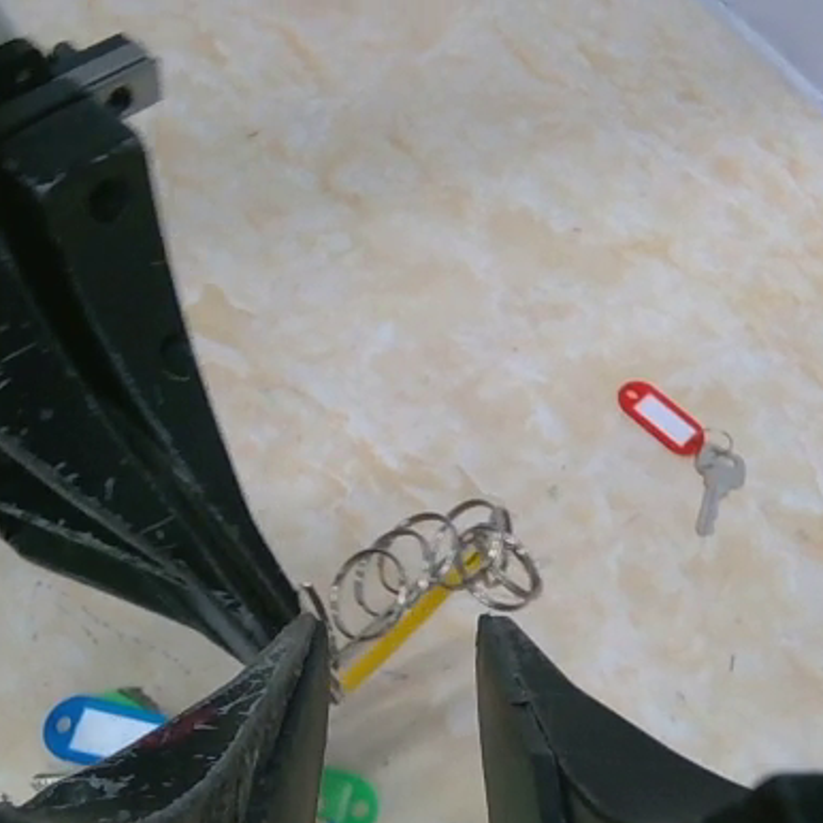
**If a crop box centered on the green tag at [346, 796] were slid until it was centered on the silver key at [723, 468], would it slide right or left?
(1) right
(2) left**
(1) right

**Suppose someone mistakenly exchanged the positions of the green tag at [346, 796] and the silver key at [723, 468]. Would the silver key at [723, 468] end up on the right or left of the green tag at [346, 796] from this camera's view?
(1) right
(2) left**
(2) left

